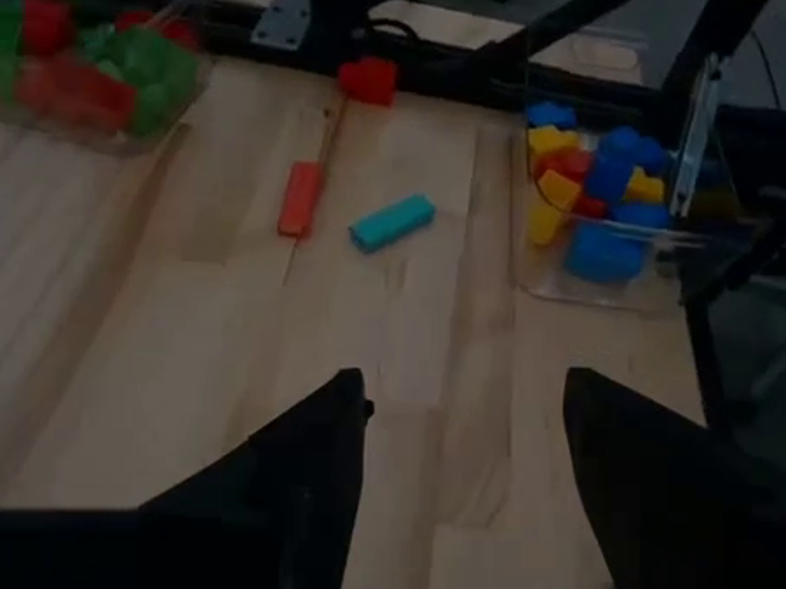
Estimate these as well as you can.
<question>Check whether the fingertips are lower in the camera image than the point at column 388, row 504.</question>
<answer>No.</answer>
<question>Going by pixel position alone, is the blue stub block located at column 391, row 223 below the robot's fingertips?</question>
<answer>No.</answer>
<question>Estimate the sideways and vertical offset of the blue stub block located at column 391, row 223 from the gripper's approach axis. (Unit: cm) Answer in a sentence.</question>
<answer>It's 3.6 centimeters left and 4.5 centimeters down in the gripper's frame.</answer>
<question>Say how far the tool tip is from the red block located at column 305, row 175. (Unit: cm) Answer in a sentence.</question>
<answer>The distance from the fingertips to the red block located at column 305, row 175 is 41.6 centimeters.</answer>
